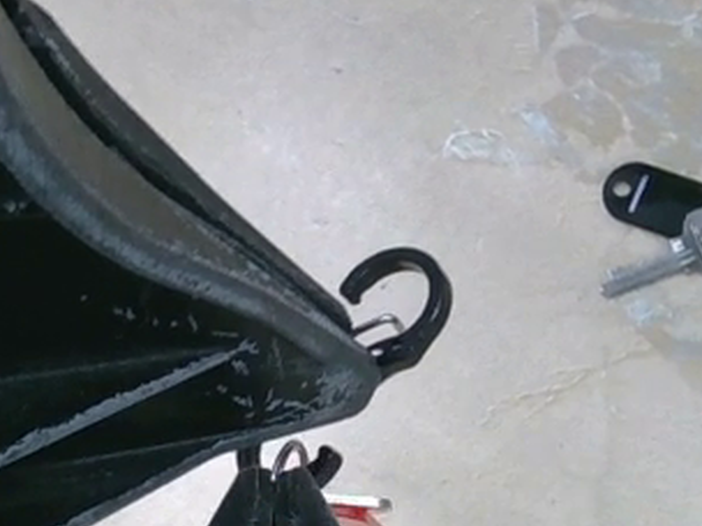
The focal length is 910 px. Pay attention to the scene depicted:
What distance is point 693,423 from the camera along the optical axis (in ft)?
1.001

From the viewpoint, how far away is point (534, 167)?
34.2 cm

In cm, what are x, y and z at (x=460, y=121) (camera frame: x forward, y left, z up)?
(35.1, -4.0, 5.2)

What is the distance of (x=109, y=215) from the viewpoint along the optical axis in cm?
8.8

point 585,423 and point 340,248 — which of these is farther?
point 340,248

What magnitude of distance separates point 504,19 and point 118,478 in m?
0.280

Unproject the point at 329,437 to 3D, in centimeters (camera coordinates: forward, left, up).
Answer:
(31.6, 0.8, -6.1)

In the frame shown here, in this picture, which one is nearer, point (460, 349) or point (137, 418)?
point (137, 418)

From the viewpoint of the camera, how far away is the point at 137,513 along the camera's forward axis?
1.025ft

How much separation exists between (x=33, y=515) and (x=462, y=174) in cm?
24.9

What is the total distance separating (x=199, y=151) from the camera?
358mm

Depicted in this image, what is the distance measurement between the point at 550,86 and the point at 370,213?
0.267 ft

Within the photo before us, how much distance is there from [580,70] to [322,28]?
3.92 inches

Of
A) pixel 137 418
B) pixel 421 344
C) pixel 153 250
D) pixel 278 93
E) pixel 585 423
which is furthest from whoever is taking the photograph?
pixel 278 93

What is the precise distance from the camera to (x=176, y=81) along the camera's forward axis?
0.370m

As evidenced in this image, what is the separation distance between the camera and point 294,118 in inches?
14.12

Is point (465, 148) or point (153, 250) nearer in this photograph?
point (153, 250)

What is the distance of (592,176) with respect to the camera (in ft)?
1.110

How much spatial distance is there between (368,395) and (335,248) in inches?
7.51

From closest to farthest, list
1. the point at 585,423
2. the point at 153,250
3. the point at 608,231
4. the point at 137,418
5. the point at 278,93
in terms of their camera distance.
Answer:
the point at 153,250 → the point at 137,418 → the point at 585,423 → the point at 608,231 → the point at 278,93

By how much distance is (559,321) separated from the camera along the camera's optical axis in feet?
1.055

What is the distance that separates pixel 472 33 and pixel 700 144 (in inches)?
3.67

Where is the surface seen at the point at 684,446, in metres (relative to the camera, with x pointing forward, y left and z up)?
(0.303, -0.110, -0.061)
